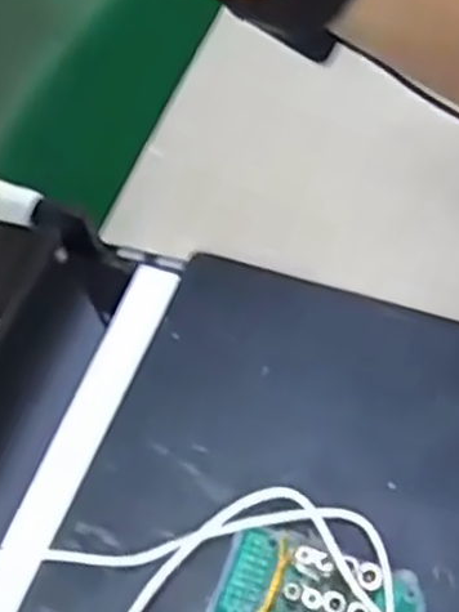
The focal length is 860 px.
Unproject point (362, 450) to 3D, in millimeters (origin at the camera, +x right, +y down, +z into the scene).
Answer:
(63, 68, 405)

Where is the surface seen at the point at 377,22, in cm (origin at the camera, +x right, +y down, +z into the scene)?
(6.1, -11.7, 34.6)

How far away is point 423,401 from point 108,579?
16.4 cm

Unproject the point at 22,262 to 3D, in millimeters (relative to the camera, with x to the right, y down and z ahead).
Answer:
(-90, -20, 385)

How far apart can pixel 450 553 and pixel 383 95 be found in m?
0.210

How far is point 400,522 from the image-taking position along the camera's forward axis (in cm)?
38.7

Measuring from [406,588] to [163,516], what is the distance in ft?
0.370

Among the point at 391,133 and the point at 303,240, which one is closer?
the point at 391,133

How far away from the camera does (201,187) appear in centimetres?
48.3

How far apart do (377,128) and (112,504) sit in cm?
21.7

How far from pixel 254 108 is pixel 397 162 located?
0.077 metres

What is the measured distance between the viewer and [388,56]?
36.3cm

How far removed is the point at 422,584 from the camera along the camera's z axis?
37.2cm

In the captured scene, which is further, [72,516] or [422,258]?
[422,258]

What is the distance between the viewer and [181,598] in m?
0.381

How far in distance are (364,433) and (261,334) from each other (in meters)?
0.074

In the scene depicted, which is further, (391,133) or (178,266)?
(178,266)

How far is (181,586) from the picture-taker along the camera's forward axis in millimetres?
383

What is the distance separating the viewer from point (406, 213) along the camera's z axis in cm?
44.8

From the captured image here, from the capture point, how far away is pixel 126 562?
0.386 meters

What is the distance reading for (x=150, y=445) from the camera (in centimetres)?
42.0
